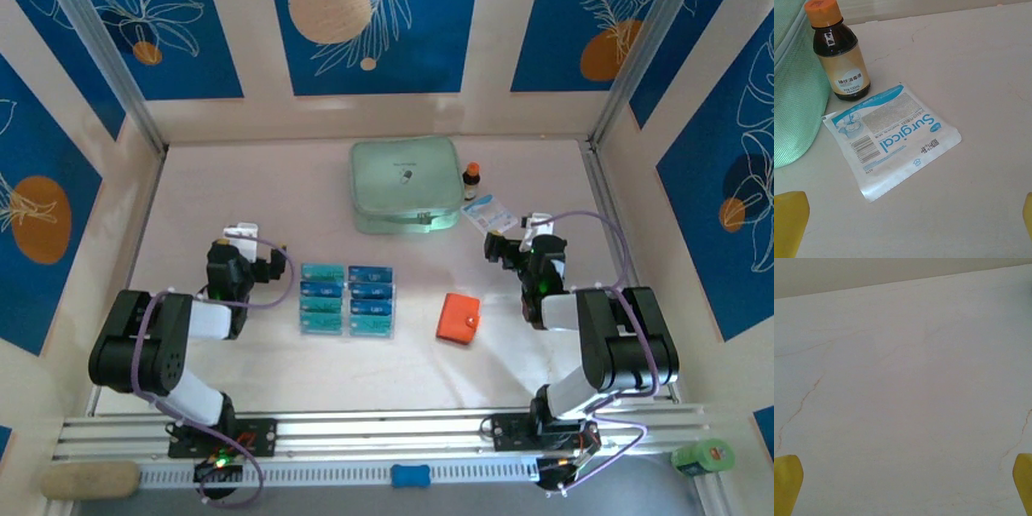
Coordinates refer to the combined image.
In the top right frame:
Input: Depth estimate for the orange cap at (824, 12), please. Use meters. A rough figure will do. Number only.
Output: 0.18
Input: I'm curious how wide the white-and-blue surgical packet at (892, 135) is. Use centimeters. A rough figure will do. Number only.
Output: 9
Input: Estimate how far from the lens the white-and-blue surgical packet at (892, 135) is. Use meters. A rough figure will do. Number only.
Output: 0.20
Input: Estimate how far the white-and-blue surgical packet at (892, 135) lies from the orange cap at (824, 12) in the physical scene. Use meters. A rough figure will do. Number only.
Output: 0.12
